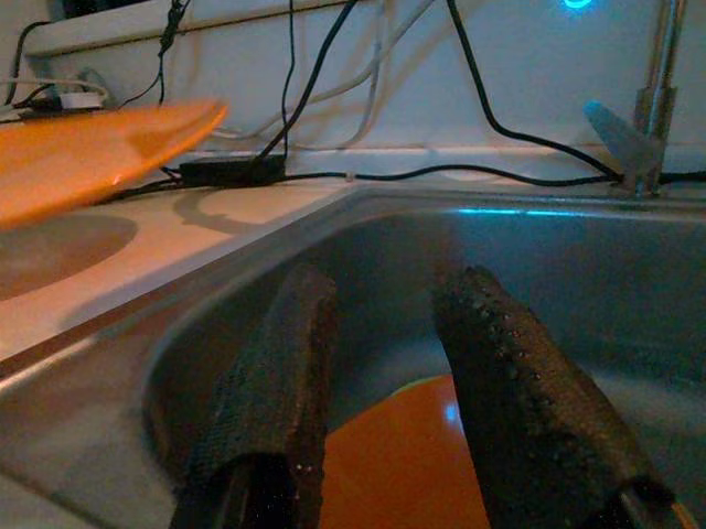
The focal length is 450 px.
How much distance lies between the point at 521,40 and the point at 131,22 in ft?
1.67

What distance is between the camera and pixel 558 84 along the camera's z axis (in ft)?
1.36

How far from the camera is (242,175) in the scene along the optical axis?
55.0 centimetres

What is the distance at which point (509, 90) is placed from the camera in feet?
1.43

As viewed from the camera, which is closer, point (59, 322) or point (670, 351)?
point (59, 322)

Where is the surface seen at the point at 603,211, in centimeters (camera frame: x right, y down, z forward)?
(20.6, -4.1, 36.3)

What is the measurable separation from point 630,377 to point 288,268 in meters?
0.31

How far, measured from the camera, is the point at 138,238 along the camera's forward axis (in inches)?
14.64

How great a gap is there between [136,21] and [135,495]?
0.66 m

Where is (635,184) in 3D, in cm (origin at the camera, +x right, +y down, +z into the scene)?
(23.4, -6.4, 36.4)

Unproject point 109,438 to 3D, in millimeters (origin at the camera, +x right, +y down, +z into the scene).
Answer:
(-83, 60, 149)

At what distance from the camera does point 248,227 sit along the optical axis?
1.266 ft

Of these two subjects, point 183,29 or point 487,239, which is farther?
point 183,29

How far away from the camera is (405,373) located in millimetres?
422

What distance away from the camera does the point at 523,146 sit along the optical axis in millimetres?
450

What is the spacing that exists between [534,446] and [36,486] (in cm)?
14.4

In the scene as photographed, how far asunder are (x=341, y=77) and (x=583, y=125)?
0.26m

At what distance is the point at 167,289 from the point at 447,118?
0.35 m

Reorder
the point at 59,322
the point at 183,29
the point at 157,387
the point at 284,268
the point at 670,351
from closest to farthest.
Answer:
the point at 157,387 → the point at 59,322 → the point at 284,268 → the point at 670,351 → the point at 183,29

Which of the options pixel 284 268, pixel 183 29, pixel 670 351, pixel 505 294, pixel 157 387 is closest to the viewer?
pixel 505 294

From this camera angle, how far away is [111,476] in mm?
132

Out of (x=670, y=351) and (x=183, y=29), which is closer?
(x=670, y=351)

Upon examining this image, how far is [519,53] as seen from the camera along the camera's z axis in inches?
16.58
